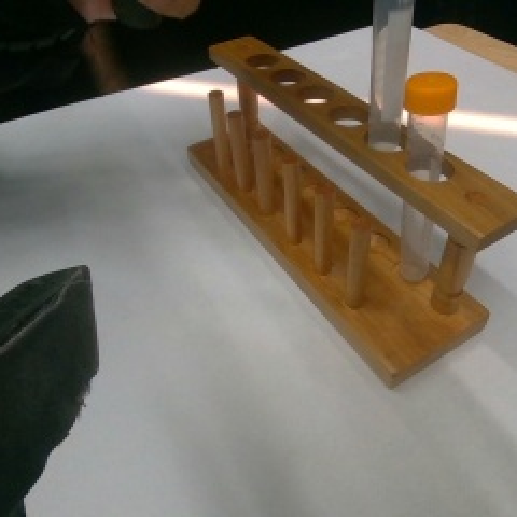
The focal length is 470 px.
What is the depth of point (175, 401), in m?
0.23
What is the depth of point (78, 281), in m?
0.08
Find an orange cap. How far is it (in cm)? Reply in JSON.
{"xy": [431, 85], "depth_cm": 18.8}
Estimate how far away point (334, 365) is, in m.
0.24
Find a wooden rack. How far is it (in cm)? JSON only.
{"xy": [403, 319], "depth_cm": 24.3}
